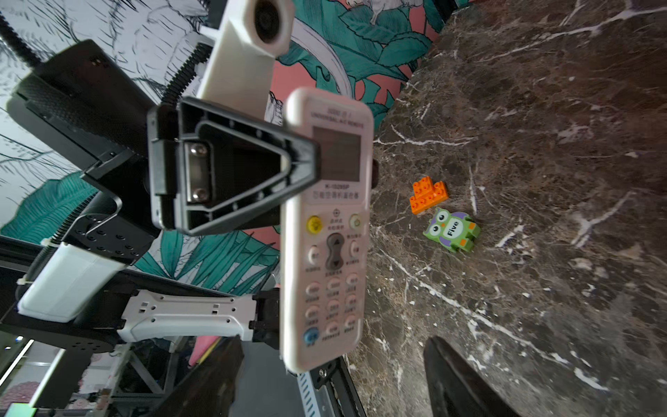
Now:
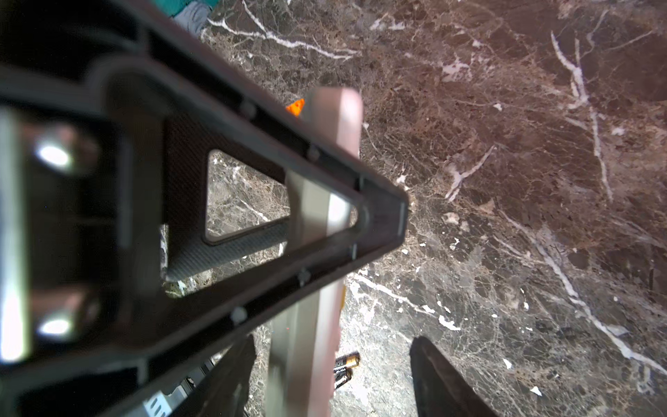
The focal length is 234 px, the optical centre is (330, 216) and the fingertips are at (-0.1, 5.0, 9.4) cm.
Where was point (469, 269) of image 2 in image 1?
[613, 319]
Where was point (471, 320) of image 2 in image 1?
[624, 381]
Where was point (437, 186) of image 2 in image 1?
[560, 233]
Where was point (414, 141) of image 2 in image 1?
[531, 196]
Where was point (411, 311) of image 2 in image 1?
[537, 357]
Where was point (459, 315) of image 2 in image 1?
[605, 371]
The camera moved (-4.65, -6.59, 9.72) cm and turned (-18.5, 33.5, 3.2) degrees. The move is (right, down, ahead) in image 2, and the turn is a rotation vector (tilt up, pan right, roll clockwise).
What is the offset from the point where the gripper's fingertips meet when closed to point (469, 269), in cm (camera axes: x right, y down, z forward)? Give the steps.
Same point in image 1: (613, 319)
Lens distortion: small
Corrected for the turn = (613, 319) rotated by (18.5, -33.5, -3.2) degrees = (396, 210)
Shift in x = 396 − 469 = -73 px
Pixels from centre = 396 − 330 = 66 px
Depth = (focal length × move right − pixels from centre × move ahead) ÷ shift = (234 × (-4.65) − 66 × 9.72) ÷ (-73) = (-1088.1 − 641.52) ÷ (-73) = -1729.62 ÷ (-73) = 23.7 cm
Right of the camera ≈ 14.1 cm
Down from the camera ≈ 5.0 cm
From the fingertips = (right, down, depth) − fingertips = (14.1, 5.0, 23.7) − (-0.1, 5.0, 9.4) = (14.2, 0.0, 14.3) cm
If I closed now, would that point be between the fingertips? no
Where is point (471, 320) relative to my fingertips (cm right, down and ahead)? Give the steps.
Same point in image 1: (624, 381)
Lens distortion: small
Corrected for the turn = (624, 381) rotated by (18.5, -33.5, -3.2) degrees = (396, 245)
Shift in x = 396 − 471 = -75 px
Pixels from centre = 396 − 330 = 66 px
Depth = (focal length × move right − pixels from centre × move ahead) ÷ shift = (234 × (-4.65) − 66 × 9.72) ÷ (-75) = (-1088.1 − 641.52) ÷ (-75) = -1729.62 ÷ (-75) = 23.1 cm
Right of the camera ≈ 13.9 cm
Down from the camera ≈ 9.6 cm
From the fingertips = (right, down, depth) − fingertips = (13.9, 9.6, 23.1) − (-0.1, 5.0, 9.4) = (14.0, 4.6, 13.7) cm
If I closed now, would that point be between the fingertips? no
